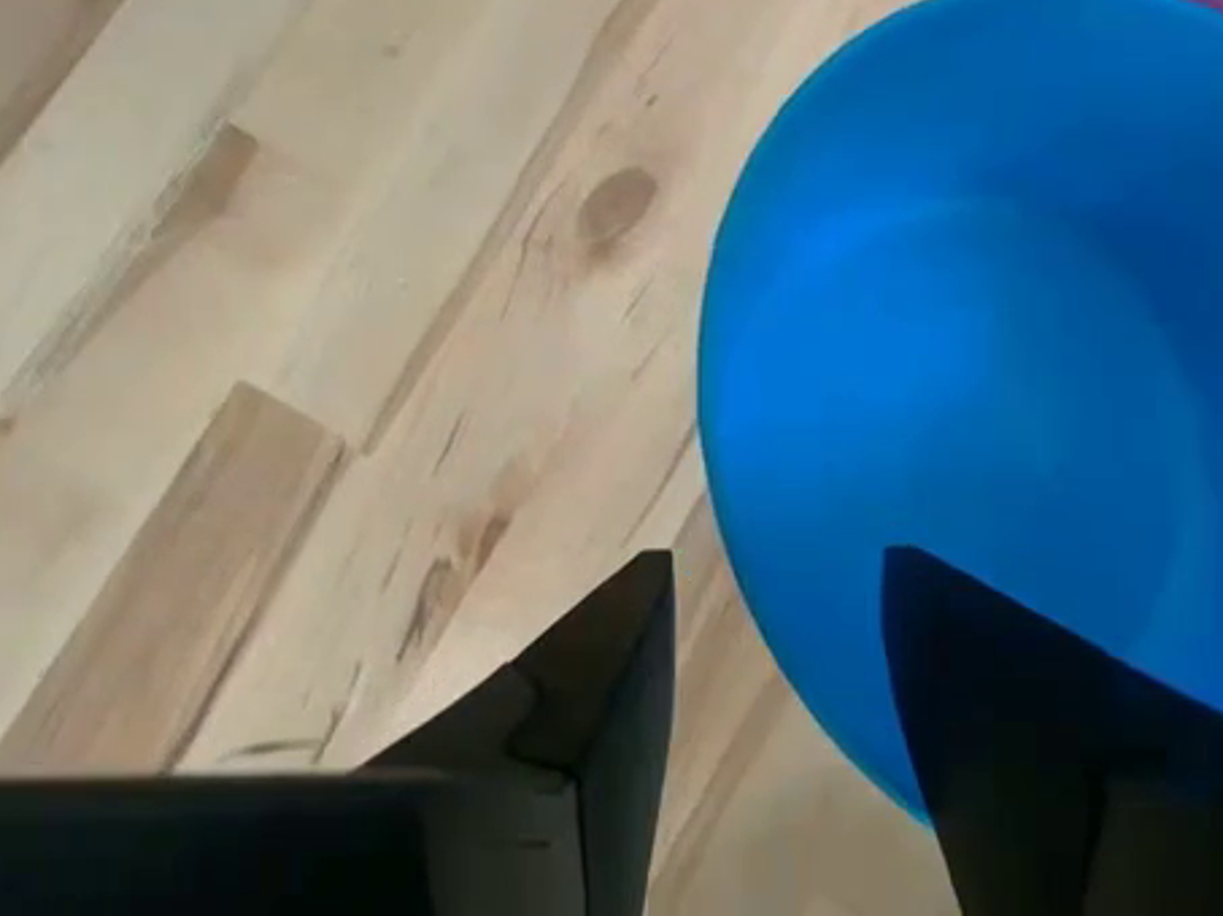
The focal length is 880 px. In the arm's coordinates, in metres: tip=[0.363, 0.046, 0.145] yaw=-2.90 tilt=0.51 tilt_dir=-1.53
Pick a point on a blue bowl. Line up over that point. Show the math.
Blue bowl: pixel (1102, 360)
Going straight down, the gripper lands at: (686, 569)
Error right in the image: about 0.065 m
Error up in the image: about 0.039 m
Image right, in the arm's axes = (cos(yaw), sin(yaw)) = (cos(-2.90), sin(-2.90)) = (-0.971, -0.239)
Image up, in the arm's axes = (-sin(yaw), cos(yaw)) = (0.239, -0.971)
Move = error right * image right + error up * image up = 0.065 * (-0.971, -0.239) + 0.039 * (0.239, -0.971) = (-0.054, -0.053) m
Target = tip + move = (0.363, 0.046) + (-0.054, -0.053) = (0.309, -0.007) m
Length of the move = sqrt((-0.054)^2 + (-0.053)^2) = 0.076 m
Lined up before moving (within 0.02 m)? 0.076 >= 0.02, so no
